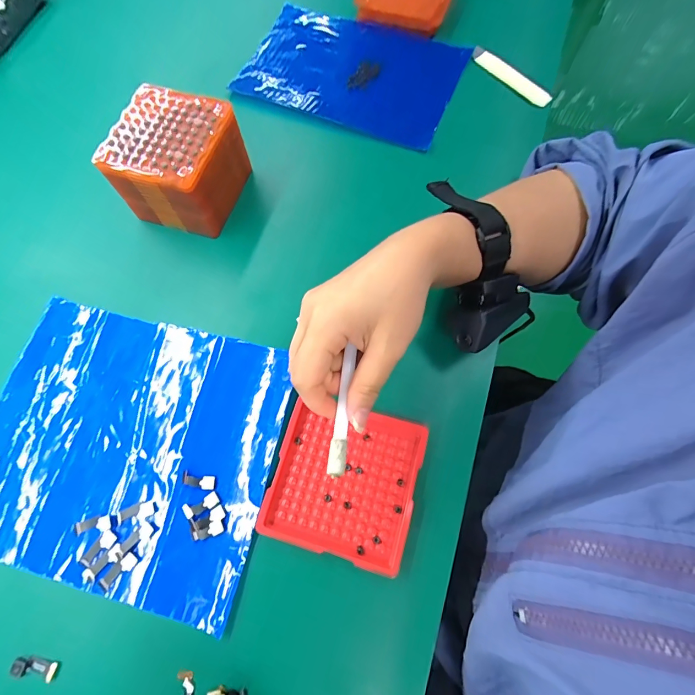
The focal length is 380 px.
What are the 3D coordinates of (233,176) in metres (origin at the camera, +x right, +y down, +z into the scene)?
(-0.103, -0.156, 0.342)

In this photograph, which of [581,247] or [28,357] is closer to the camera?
[581,247]

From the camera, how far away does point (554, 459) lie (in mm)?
237

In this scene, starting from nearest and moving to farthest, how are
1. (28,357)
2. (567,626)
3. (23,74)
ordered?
(567,626), (28,357), (23,74)

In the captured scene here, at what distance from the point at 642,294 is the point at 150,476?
35.8cm

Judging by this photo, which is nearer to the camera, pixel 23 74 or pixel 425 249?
pixel 425 249

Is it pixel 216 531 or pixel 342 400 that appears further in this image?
pixel 216 531

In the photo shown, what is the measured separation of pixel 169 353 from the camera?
12.05 inches

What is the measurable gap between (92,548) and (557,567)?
300 millimetres

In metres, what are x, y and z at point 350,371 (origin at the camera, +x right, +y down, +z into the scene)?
(0.002, 0.015, 0.237)

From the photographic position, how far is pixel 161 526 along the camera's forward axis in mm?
269

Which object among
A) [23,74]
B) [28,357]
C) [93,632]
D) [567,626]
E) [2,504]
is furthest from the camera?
[23,74]

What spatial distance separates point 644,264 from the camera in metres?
0.25

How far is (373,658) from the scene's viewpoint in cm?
23.7

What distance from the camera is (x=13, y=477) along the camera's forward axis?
0.28m

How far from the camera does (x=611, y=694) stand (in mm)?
164

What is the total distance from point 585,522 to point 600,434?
5.1cm

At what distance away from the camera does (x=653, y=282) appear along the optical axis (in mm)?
227

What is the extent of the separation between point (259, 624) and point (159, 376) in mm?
192

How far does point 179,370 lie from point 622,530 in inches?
12.07

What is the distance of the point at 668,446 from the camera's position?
7.37 inches

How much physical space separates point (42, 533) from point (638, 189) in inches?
18.87

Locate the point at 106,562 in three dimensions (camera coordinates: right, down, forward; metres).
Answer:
(-0.168, 0.149, 0.261)
